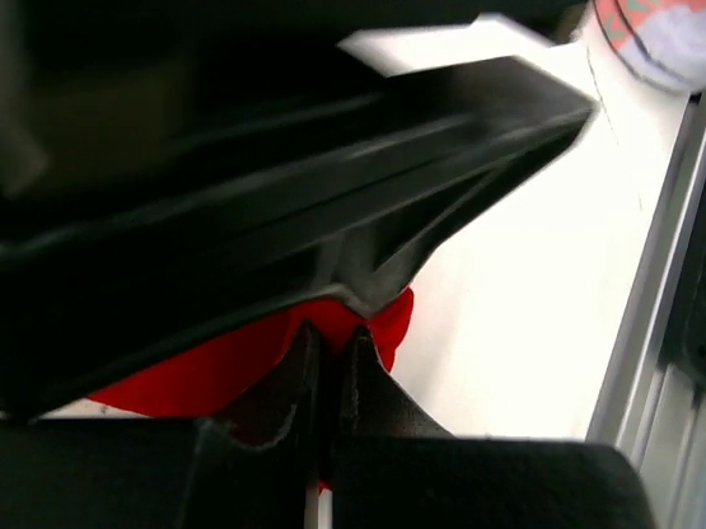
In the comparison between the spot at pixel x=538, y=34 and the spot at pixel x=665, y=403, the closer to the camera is the spot at pixel x=538, y=34.
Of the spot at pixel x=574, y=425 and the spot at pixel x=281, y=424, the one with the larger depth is the spot at pixel x=574, y=425.
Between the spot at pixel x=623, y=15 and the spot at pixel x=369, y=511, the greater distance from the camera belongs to the spot at pixel x=623, y=15.
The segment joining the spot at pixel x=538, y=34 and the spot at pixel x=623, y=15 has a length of 8.9 in.
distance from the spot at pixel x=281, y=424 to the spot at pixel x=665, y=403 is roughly 8.9 in
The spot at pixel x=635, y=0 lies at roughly 9.9 in from the camera.
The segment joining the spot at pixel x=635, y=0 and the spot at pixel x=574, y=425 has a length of 8.4 in.
